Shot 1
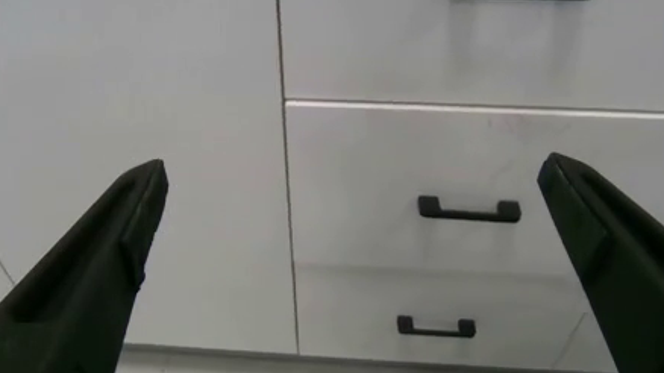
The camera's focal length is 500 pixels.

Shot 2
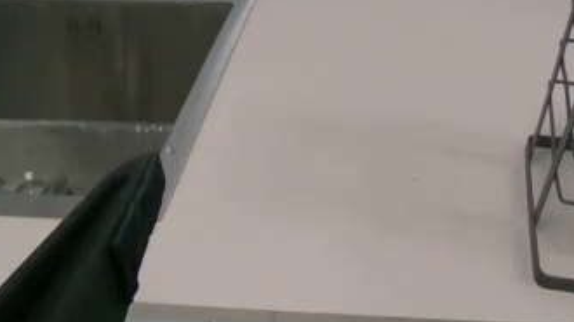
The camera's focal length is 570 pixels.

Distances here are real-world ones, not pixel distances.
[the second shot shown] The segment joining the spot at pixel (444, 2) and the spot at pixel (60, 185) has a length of 49 centimeters.
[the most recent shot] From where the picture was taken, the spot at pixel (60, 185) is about 68 centimeters away.
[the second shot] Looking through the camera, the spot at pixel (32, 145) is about 74 centimeters away.
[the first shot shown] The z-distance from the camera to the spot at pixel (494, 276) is 57 centimeters.
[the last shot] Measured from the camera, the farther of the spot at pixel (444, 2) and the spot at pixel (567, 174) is the spot at pixel (444, 2).
